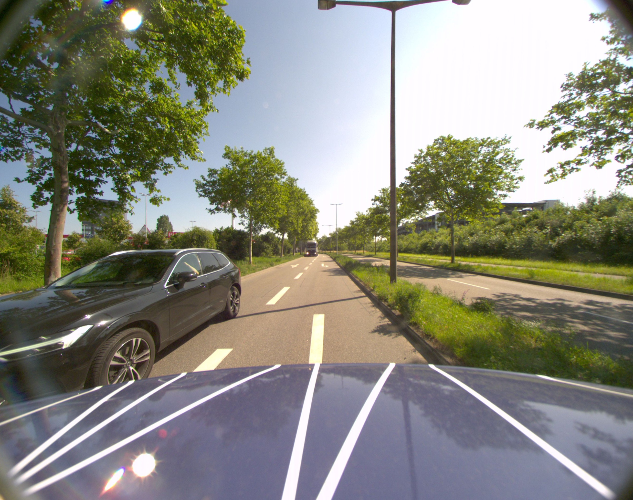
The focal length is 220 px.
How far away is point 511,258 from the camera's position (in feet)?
82.7

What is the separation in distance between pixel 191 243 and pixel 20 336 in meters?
24.0

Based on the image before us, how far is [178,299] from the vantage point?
3340 mm

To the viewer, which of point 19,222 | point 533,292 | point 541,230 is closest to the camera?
point 533,292

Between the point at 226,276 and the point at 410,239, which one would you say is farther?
the point at 410,239

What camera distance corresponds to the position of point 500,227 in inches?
1259

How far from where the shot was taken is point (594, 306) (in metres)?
6.63

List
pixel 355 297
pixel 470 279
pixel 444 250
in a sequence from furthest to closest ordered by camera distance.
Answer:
pixel 444 250, pixel 470 279, pixel 355 297

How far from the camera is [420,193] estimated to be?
767 inches

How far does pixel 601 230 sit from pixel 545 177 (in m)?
14.3

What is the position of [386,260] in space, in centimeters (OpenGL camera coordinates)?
(991, -113, -3191)

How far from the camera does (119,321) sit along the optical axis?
2.38 m

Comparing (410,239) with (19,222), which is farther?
(410,239)

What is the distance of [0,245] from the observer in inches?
386

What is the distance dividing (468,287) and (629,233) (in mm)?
17337

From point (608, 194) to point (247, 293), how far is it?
119 ft

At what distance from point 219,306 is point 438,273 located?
15369 millimetres

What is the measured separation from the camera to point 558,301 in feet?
23.6

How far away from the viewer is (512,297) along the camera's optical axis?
7.68 m

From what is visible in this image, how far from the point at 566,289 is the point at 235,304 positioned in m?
12.2

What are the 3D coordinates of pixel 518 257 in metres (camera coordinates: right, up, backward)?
(22.69, -0.53, -25.07)

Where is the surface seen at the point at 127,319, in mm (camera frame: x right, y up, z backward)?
(-2177, -767, -2541)
